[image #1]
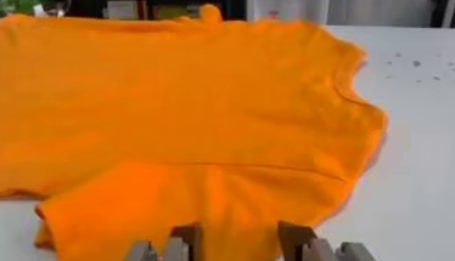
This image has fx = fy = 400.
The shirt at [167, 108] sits 15.0 inches from the camera.
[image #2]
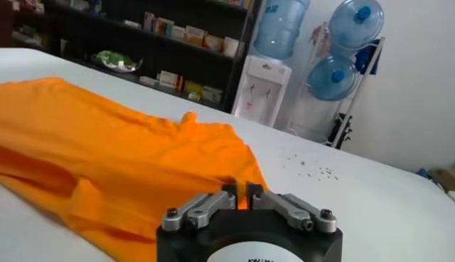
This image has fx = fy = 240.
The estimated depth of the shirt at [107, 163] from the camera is 12.1 inches.
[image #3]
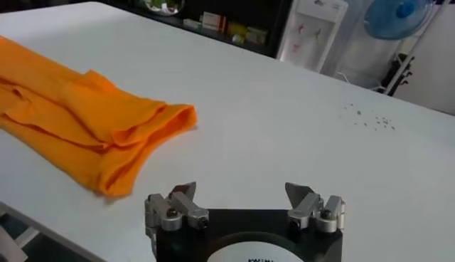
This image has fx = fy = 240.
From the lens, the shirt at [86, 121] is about 12.8 inches away.
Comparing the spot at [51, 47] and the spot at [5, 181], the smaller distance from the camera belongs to the spot at [5, 181].
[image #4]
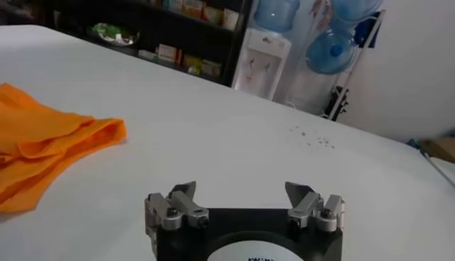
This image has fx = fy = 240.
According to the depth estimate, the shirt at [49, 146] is 12.0 inches from the camera.
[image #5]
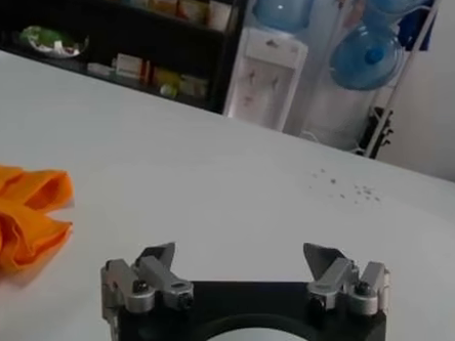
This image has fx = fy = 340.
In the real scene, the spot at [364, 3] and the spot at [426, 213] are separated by 47.0 inches, point to point.
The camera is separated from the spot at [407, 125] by 73.2 inches.
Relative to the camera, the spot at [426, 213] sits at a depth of 20.6 inches.
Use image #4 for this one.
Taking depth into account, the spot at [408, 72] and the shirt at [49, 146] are 83.4 inches apart.
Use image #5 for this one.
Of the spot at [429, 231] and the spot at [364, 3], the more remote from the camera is the spot at [364, 3].
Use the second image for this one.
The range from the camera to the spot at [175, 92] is 71.6 inches.
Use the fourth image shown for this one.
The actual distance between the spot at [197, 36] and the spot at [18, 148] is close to 68.8 inches.
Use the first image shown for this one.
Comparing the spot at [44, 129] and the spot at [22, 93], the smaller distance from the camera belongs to the spot at [44, 129].
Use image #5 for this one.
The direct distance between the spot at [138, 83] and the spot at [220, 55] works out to 20.2 inches.
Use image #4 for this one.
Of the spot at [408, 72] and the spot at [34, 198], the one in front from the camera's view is the spot at [34, 198].
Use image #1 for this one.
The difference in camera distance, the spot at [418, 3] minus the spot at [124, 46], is 46.9 inches.
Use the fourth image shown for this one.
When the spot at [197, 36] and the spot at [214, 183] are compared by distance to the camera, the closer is the spot at [214, 183].
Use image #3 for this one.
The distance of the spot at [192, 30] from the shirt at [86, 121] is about 63.2 inches.
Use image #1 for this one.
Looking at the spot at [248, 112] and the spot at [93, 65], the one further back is the spot at [93, 65].
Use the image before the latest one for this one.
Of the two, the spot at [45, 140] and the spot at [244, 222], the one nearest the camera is the spot at [244, 222].
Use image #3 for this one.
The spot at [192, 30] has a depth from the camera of 68.6 inches.
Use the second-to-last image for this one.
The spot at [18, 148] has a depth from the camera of 11.2 inches.
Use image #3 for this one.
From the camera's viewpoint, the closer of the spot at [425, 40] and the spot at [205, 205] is the spot at [205, 205].
